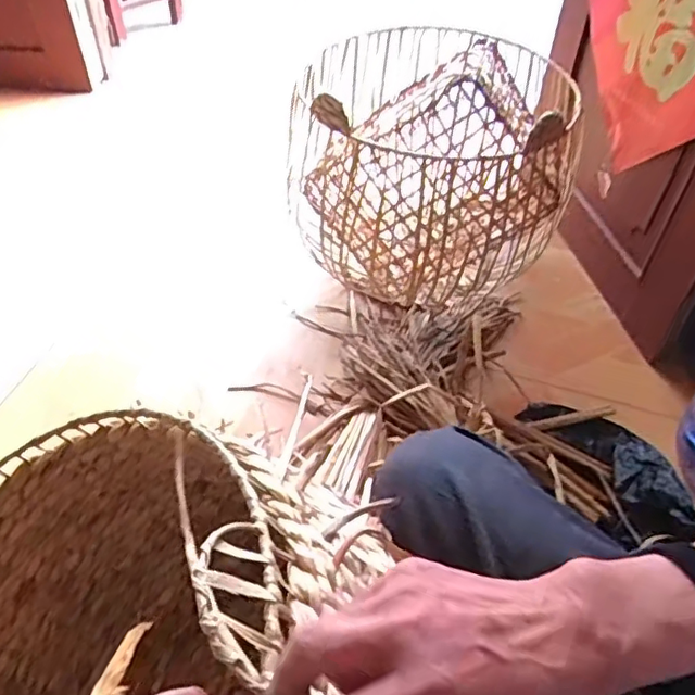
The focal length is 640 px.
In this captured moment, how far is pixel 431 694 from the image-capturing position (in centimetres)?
26.5

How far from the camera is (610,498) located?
0.993 m

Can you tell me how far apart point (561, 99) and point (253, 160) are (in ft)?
1.974

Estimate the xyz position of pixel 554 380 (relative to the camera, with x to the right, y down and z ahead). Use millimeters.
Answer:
(379, 61, 1180)

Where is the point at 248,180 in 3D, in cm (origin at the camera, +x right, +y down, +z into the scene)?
(-18.6, -31.1, 120.2)

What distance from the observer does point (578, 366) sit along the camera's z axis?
1.214 meters

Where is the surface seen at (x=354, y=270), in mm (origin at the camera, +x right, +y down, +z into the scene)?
(14, -146, 1232)

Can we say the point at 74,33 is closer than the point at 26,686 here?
No

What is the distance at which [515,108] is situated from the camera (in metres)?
1.085

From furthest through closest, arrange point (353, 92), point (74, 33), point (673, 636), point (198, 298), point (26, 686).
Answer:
point (74, 33) > point (353, 92) > point (198, 298) > point (26, 686) > point (673, 636)

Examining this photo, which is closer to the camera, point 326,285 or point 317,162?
point 317,162

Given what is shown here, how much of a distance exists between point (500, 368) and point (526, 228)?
0.822ft

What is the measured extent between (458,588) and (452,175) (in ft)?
2.775

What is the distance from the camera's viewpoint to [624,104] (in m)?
1.147

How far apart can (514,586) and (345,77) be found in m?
1.233

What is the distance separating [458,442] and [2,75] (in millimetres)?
1916

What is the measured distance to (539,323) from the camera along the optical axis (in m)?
1.268

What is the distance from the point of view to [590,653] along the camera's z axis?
0.303 m

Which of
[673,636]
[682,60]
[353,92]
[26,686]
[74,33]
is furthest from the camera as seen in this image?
[74,33]

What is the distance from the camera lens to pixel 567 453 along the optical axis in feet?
3.452

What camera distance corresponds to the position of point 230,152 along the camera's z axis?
121.3 cm

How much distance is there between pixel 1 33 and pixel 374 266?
1335mm

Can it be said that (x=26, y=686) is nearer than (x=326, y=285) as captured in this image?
Yes
